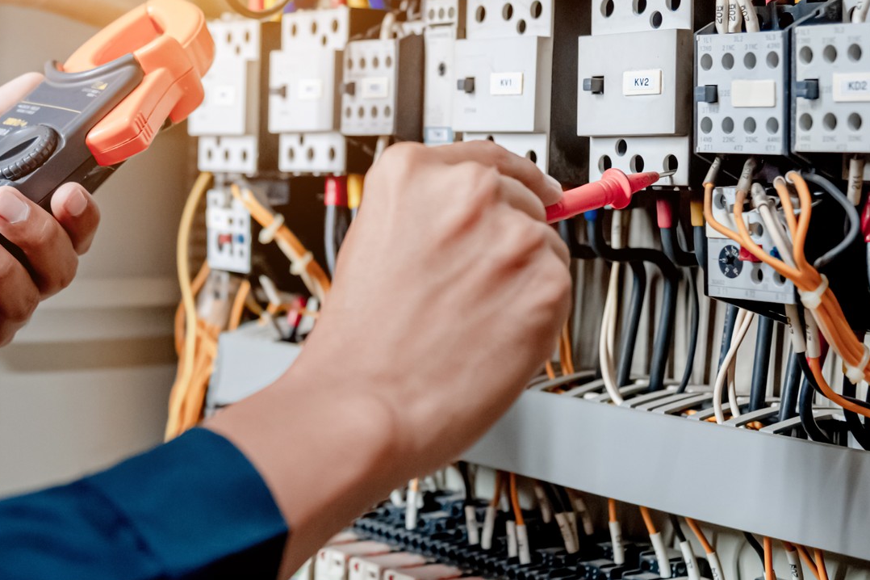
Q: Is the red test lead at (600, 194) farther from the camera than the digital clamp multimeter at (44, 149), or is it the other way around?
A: digital clamp multimeter
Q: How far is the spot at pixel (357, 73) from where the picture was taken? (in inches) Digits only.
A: 38.5
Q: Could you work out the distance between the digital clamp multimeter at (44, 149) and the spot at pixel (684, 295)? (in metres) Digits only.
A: 0.373
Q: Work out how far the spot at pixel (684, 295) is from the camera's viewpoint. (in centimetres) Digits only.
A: 90.7
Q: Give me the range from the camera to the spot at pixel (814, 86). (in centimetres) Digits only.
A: 71.6
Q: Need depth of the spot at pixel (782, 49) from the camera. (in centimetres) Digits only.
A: 73.0
